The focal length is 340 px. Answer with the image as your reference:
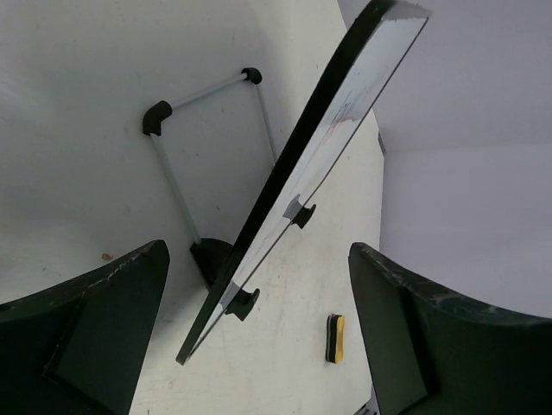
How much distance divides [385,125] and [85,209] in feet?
2.944

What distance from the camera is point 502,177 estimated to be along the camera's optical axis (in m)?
0.930

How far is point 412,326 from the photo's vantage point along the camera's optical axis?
81 mm

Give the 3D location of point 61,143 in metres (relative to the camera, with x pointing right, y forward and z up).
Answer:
(-0.104, 0.162, 0.031)

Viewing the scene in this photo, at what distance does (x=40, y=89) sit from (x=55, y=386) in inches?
5.45

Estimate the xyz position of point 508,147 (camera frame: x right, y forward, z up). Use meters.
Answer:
(0.643, 0.944, 0.166)

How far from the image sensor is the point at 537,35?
604 mm

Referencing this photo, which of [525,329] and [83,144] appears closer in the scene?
[525,329]

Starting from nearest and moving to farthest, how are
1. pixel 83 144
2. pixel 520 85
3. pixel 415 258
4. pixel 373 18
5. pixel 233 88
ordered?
pixel 373 18 → pixel 83 144 → pixel 233 88 → pixel 520 85 → pixel 415 258

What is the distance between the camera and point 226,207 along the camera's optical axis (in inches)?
11.27

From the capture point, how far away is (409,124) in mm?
923

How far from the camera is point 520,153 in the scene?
3.042 feet

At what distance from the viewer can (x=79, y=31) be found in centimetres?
17.0

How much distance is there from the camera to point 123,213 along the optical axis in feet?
0.635

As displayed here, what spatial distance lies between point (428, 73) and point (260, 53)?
533 mm

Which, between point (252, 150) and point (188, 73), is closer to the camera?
point (188, 73)

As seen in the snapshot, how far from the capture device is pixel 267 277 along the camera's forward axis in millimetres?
355

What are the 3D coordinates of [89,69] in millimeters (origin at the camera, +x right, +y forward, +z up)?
(-98, 175, 72)

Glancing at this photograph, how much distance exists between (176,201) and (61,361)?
6.54 inches

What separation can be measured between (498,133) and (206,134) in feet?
3.007

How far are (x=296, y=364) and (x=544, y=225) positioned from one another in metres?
0.798

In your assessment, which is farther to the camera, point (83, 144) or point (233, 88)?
point (233, 88)

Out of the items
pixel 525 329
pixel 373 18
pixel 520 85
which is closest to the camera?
pixel 525 329
